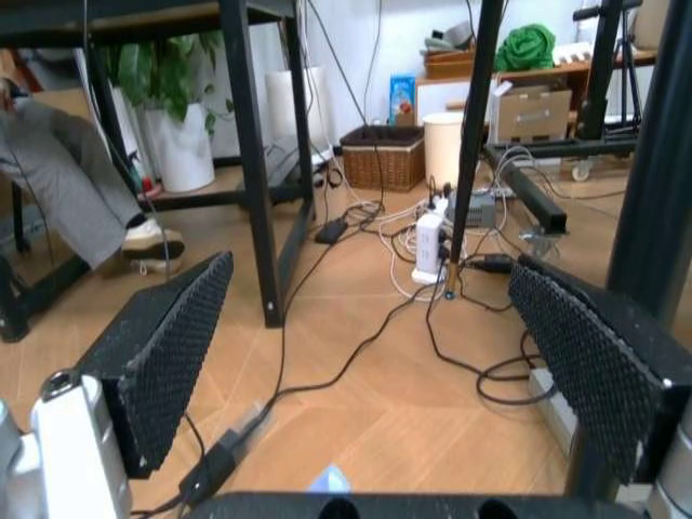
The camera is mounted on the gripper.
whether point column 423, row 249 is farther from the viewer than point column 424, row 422 yep
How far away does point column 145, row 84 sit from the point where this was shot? Estimated at 2.010 meters.
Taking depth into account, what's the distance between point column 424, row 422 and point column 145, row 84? That's roughly 2.097 meters.
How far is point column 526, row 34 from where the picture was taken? 2.022 meters from the camera.
